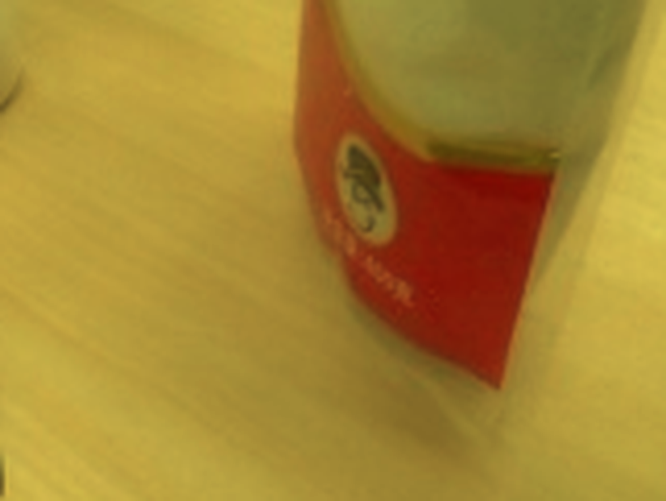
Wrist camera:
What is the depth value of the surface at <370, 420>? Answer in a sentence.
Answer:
Looking through the camera, the surface at <370, 420> is about 7.1 inches away.
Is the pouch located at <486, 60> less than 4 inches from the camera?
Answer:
No.
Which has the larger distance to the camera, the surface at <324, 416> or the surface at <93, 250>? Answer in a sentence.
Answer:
Depth comparison of the surface at <324, 416> and the surface at <93, 250>: the farther is the surface at <93, 250>.
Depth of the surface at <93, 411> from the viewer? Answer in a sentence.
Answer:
From the viewpoint of this photo, the surface at <93, 411> is 7.0 inches away.
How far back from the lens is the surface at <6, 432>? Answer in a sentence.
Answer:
The camera sees the surface at <6, 432> at a depth of 6.7 inches.
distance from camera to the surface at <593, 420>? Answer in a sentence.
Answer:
From the lens, the surface at <593, 420> is about 7.3 inches away.
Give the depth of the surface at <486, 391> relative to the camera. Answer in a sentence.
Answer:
The surface at <486, 391> has a depth from the camera of 7.4 inches.
